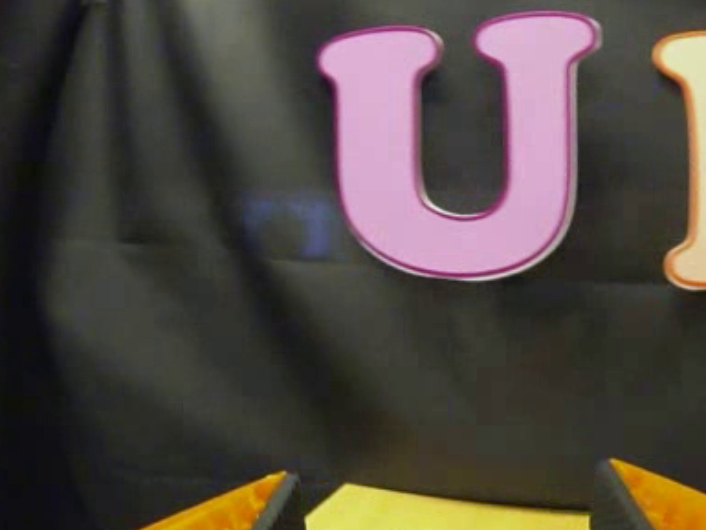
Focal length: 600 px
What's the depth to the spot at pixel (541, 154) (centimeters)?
54.4
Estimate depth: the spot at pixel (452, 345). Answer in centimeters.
65.6
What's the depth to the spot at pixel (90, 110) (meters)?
0.765
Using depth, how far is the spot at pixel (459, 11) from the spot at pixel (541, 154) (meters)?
0.227
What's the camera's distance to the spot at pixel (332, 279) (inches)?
27.8
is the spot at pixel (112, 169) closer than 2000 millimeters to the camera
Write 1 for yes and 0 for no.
1
